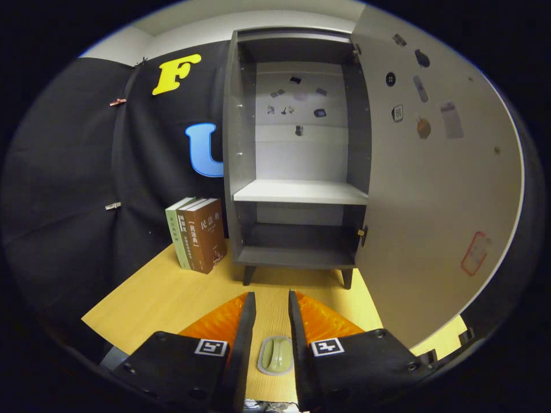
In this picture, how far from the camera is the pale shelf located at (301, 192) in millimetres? 495
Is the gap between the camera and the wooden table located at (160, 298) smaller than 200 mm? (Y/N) N
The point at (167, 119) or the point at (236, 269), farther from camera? point at (167, 119)
